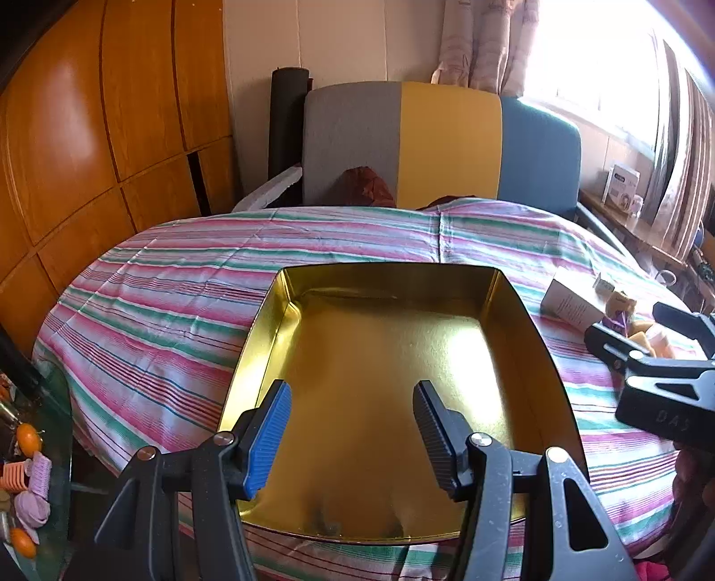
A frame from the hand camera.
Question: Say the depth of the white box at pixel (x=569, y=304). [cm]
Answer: 29.7 cm

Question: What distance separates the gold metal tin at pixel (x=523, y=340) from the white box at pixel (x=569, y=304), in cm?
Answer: 14.2 cm

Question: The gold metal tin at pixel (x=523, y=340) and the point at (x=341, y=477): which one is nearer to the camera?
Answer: the point at (x=341, y=477)

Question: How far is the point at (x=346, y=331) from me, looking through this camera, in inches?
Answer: 12.2 in

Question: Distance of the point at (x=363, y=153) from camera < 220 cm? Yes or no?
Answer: yes

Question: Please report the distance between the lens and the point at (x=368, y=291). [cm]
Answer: 34.5 cm

